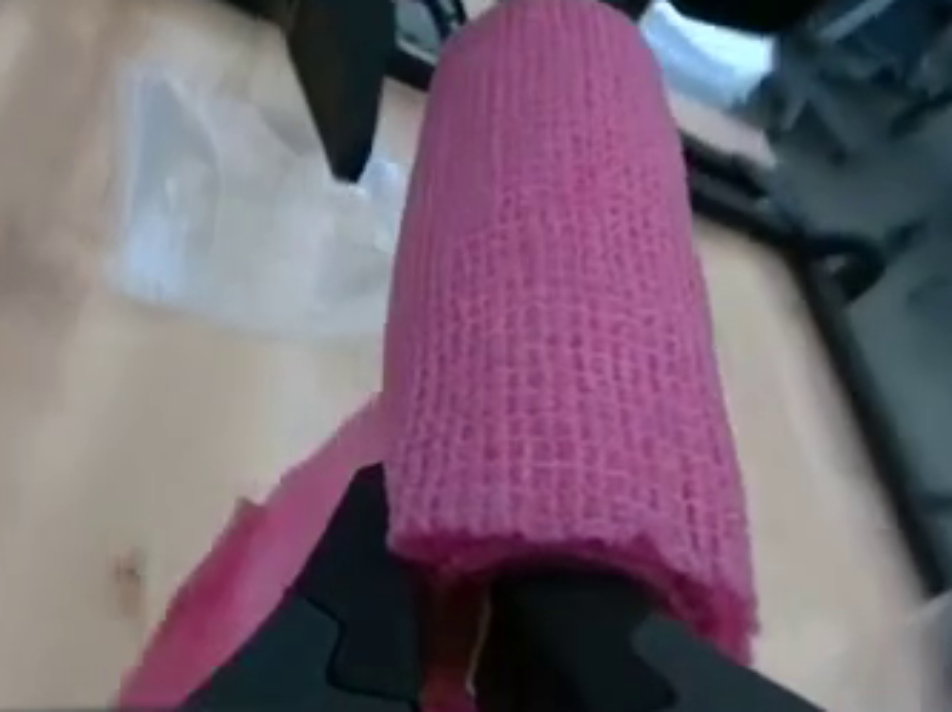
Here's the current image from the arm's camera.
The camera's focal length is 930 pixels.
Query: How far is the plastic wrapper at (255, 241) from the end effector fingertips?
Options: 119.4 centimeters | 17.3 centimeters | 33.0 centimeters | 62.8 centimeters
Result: 33.0 centimeters
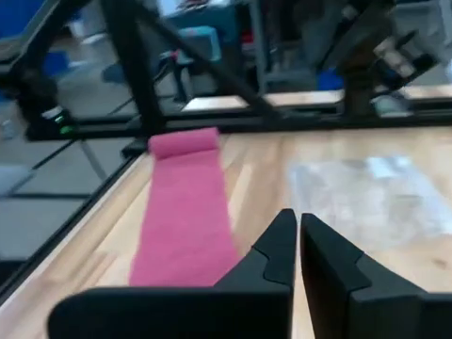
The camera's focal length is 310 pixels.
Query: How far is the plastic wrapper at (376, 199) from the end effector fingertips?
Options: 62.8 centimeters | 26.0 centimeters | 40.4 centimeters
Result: 26.0 centimeters
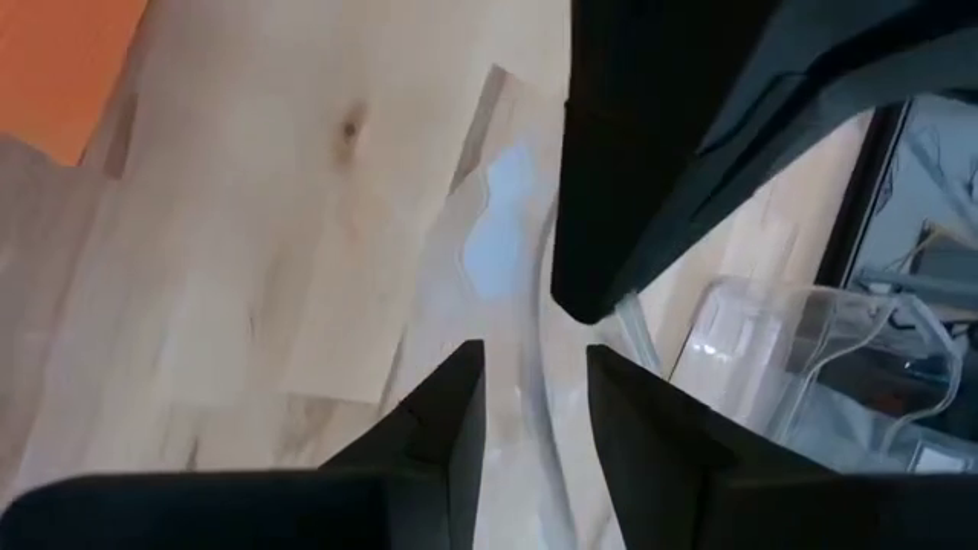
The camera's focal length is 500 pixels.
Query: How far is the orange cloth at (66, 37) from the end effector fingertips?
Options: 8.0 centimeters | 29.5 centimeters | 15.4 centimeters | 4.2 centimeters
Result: 15.4 centimeters
